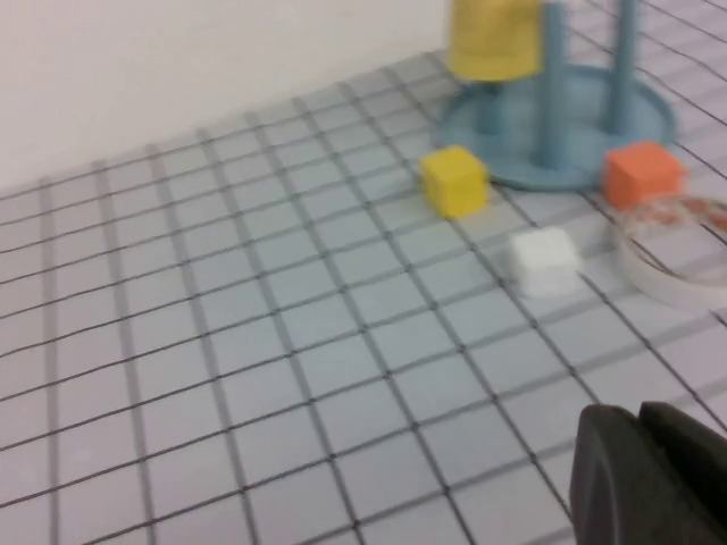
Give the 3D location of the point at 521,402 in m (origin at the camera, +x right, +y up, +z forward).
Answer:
(0.085, -0.067, 0.379)

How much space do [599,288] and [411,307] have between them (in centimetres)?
11.8

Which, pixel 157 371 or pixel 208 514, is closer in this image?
pixel 208 514

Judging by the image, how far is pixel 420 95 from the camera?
65.1cm

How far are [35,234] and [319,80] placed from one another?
0.30 m

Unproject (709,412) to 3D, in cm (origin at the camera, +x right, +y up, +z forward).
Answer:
(17.9, -7.0, 36.3)

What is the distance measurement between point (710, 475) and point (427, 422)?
0.29 meters

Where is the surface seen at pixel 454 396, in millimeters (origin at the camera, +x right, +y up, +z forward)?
(50, -66, 387)

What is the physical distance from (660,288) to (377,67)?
39.1 centimetres

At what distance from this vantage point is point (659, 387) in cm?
37.7

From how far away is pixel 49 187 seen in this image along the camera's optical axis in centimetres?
60.6

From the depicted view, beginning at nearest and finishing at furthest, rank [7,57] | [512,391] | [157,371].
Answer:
[512,391] < [157,371] < [7,57]

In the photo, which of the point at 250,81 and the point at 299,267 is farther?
the point at 250,81

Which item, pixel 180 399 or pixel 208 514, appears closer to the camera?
pixel 208 514

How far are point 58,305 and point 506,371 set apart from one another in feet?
1.02

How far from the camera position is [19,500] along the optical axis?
37.1 centimetres

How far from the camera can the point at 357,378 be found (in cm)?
40.5

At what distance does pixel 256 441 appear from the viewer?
1.249 ft

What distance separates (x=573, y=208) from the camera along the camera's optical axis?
0.50 metres

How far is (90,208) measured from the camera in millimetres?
574

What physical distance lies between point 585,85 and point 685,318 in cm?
28.2

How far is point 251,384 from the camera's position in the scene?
41.1 cm

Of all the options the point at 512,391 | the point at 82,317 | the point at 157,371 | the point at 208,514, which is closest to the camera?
the point at 208,514
